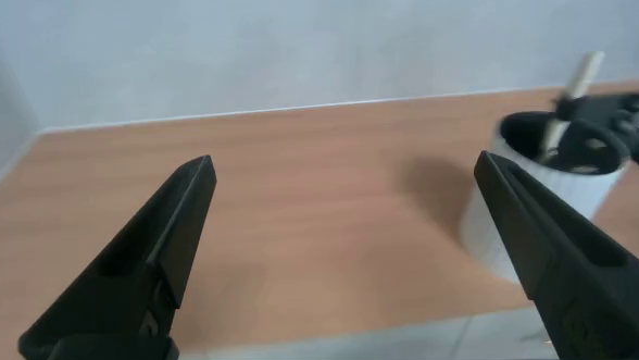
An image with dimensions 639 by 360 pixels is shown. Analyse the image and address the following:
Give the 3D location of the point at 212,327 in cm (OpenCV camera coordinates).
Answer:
(-14.0, 19.3, 46.2)

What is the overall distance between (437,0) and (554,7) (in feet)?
1.01

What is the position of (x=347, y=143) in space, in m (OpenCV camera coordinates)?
(0.061, -0.082, 0.787)

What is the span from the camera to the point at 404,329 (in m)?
0.47

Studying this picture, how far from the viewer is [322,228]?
0.59m

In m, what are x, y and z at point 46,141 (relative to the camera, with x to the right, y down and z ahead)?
(-0.625, -0.087, 0.803)

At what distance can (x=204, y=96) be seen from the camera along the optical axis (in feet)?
2.82

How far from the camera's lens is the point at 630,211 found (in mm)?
622

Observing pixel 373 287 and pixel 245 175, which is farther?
pixel 245 175

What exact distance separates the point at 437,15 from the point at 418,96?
0.675 feet

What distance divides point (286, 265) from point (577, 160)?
1.337ft

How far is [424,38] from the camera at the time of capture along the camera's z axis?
84.3cm

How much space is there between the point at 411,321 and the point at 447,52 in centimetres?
67.5

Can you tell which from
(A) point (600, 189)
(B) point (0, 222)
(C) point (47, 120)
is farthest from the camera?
(C) point (47, 120)

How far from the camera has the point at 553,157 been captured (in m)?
0.42

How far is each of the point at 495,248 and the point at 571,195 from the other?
4.92 inches

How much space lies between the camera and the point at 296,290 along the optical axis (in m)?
0.50

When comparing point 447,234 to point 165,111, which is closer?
point 447,234

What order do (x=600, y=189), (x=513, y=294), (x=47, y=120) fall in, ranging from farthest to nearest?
(x=47, y=120), (x=513, y=294), (x=600, y=189)

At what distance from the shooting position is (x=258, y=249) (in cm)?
56.0

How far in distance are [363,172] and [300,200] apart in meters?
0.15

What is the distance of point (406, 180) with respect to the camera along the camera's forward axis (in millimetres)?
688

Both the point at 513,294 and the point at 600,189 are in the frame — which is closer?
the point at 600,189
